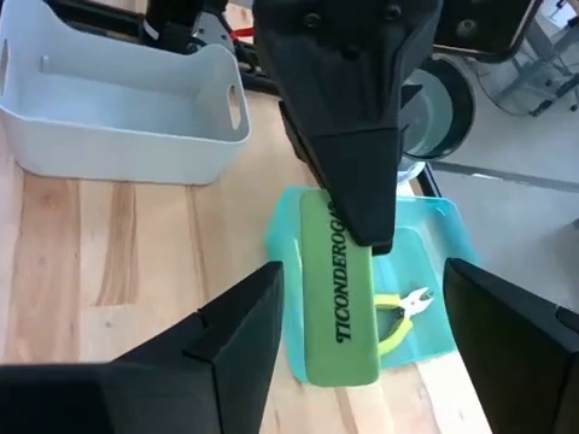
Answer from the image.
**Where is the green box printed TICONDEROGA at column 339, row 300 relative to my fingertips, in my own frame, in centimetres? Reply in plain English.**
0.9 cm left, 0.8 cm down and 0.2 cm forward to get there.

